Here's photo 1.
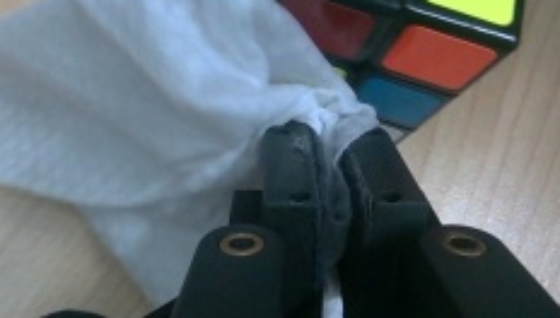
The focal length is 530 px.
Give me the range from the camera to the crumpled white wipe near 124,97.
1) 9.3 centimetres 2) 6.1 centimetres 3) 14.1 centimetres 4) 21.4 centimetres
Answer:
1) 9.3 centimetres
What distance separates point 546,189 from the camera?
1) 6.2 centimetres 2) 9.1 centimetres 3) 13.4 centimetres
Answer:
3) 13.4 centimetres
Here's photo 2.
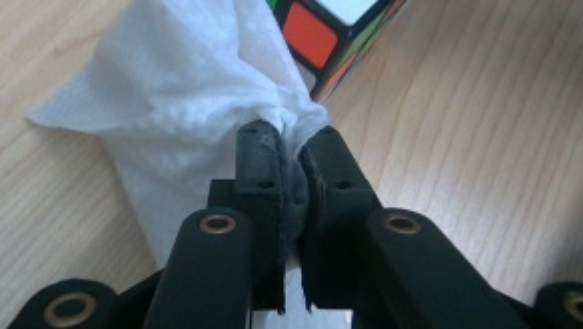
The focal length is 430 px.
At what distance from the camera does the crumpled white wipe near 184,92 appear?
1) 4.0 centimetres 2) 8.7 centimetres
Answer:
2) 8.7 centimetres
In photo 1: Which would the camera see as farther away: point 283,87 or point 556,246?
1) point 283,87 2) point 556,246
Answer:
2) point 556,246
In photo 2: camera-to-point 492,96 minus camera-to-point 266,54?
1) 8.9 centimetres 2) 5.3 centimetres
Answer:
1) 8.9 centimetres
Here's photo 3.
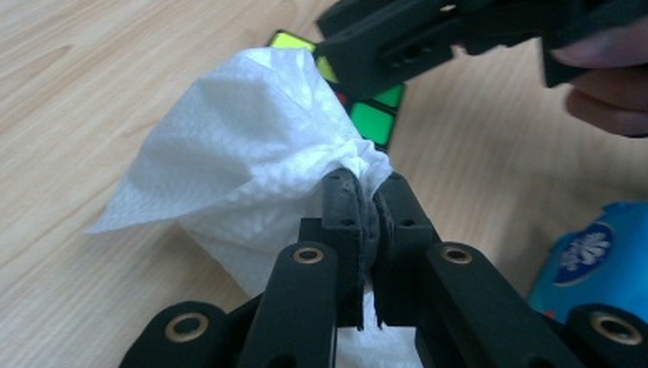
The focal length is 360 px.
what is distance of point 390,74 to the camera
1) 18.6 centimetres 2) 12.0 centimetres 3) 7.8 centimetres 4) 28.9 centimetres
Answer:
2) 12.0 centimetres
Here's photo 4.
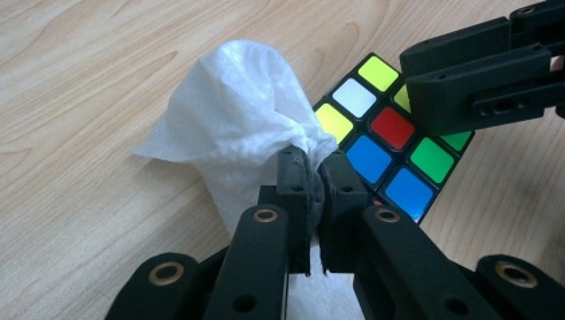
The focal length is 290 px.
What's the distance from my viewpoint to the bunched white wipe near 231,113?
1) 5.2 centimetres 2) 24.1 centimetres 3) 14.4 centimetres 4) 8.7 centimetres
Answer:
4) 8.7 centimetres
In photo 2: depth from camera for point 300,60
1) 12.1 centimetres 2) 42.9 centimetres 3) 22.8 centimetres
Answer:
1) 12.1 centimetres
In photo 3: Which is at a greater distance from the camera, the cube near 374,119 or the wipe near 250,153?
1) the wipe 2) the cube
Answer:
2) the cube
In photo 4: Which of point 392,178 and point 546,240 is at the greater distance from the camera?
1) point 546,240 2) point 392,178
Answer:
1) point 546,240
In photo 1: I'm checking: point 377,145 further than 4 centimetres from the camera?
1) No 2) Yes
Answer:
2) Yes
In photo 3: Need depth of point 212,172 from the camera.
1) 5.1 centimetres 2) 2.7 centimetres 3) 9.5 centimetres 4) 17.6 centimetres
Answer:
3) 9.5 centimetres
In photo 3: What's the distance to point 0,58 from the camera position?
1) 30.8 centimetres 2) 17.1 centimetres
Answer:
2) 17.1 centimetres
